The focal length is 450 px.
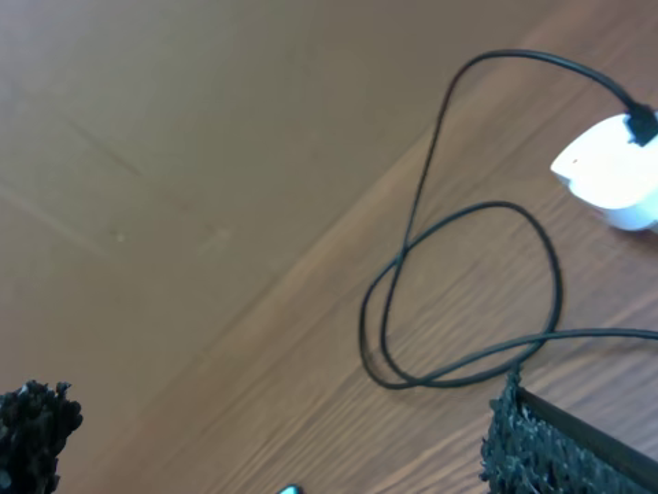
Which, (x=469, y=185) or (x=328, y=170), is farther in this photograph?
(x=328, y=170)

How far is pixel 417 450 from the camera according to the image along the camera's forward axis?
1.096ft

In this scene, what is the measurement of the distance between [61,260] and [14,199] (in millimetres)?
104

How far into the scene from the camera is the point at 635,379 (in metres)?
0.265

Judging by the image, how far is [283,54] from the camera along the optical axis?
1.755 feet

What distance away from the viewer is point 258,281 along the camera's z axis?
26.76 inches

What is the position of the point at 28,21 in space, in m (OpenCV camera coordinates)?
(-0.344, -0.259, 0.469)

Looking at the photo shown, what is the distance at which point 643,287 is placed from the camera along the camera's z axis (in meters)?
0.291

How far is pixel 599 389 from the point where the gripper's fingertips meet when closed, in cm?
24.9

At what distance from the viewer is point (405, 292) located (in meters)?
0.446

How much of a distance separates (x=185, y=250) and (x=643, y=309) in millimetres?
532

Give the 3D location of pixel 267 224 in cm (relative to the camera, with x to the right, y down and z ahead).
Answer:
(-8.9, -3.3, 63.8)

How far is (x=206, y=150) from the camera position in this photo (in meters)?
0.574

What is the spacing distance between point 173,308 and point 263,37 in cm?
41.4

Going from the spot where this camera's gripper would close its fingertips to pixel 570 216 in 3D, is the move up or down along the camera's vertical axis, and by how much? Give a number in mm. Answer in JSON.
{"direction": "up", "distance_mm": 58}

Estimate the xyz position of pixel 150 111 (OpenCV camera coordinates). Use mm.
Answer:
(-226, -171, 539)

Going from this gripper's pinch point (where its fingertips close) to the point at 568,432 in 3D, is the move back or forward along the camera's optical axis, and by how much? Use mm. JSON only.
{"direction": "back", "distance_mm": 18}

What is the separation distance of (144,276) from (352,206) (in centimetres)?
32.6

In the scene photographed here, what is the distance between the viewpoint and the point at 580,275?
0.325 m

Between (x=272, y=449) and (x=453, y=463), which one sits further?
(x=272, y=449)

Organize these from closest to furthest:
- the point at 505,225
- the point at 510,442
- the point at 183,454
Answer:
the point at 510,442 → the point at 505,225 → the point at 183,454

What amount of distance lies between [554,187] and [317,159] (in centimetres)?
30.4

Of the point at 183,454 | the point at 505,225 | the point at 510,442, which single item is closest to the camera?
the point at 510,442

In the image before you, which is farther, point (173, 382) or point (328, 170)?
point (173, 382)

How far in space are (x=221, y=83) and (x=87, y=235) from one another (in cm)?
28.8

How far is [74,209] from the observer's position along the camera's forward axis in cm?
58.0

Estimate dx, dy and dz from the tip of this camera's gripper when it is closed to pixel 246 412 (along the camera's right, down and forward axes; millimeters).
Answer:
(-90, 165, 434)
